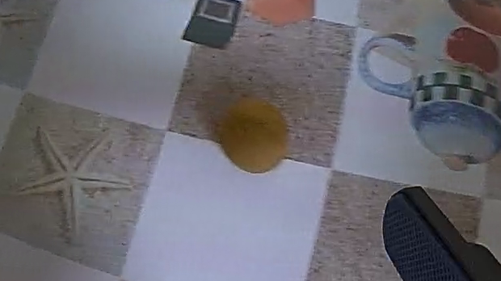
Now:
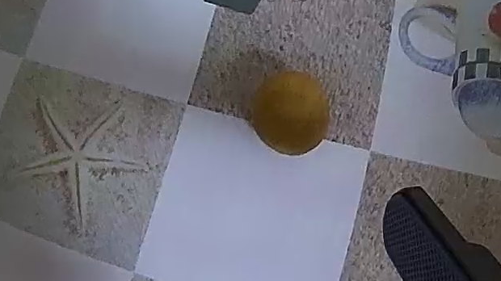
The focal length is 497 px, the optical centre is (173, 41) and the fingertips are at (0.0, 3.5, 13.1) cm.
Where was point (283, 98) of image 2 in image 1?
[247, 123]
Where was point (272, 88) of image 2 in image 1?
[238, 115]
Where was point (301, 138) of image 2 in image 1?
[263, 158]
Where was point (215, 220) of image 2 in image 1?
[191, 231]
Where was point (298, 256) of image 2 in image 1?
[265, 263]
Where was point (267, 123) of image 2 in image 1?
[233, 146]
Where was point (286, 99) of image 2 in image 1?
[249, 125]
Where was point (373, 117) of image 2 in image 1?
[334, 138]
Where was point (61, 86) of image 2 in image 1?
[57, 116]
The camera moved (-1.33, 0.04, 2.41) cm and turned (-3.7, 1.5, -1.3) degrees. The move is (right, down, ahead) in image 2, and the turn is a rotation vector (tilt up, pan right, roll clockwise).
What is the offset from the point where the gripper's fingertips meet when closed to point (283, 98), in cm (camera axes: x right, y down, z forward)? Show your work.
In image 1: (247, 123)
Lens distortion: small
Corrected for the turn = (247, 123) rotated by (3.7, -1.5, 1.3) degrees = (232, 92)
Disparity in x = 232 - 283 = -51 px
Pixels from centre = 232 - 173 = 59 px
Depth = (focal length × move right - pixels from centre × move ahead) / disparity = (497 × (-1.33) - 59 × 2.41) / (-51) = (-661.01 - 142.19) / (-51) = -803.2 / (-51) = 15.7 cm
Right of the camera = (x - centre x) × depth / focal length = (283 - 173) × 15.7 / 497 = 3.5 cm
Down from the camera = (y - centre y) × depth / focal length = (98 - 41) × 15.7 / 497 = 1.8 cm
From the fingertips = (right, down, depth) - fingertips = (3.5, 1.8, 15.7) - (0.0, 3.5, 13.1) = (3.5, -1.7, 2.6) cm
Between the fingers? no
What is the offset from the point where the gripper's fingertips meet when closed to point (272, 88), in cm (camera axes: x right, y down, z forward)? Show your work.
In image 1: (238, 115)
Lens distortion: small
Corrected for the turn = (238, 115) rotated by (3.7, -1.5, 1.3) degrees = (223, 84)
Disparity in x = 223 - 272 = -49 px
Pixels from centre = 223 - 173 = 50 px
Depth = (focal length × move right - pixels from centre × move ahead) / disparity = (497 × (-1.33) - 50 × 2.41) / (-49) = (-661.01 - 120.5) / (-49) = -781.51 / (-49) = 15.9 cm
Right of the camera = (x - centre x) × depth / focal length = (272 - 173) × 15.9 / 497 = 3.2 cm
Down from the camera = (y - centre y) × depth / focal length = (88 - 41) × 15.9 / 497 = 1.5 cm
From the fingertips = (right, down, depth) - fingertips = (3.2, 1.5, 15.9) - (0.0, 3.5, 13.1) = (3.2, -2.0, 2.8) cm
Between the fingers? no
